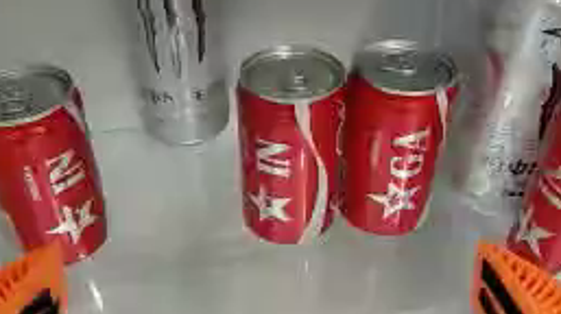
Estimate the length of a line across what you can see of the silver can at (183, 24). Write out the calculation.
True size ~ 5.4 cm
Opposite edges: (131, 29), (216, 21)
Size in the image = sqrt((216 - 131)**2 + (29 - 21)**2) = 85 px
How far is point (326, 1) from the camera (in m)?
0.40
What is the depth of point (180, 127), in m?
0.37
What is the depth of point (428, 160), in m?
0.28
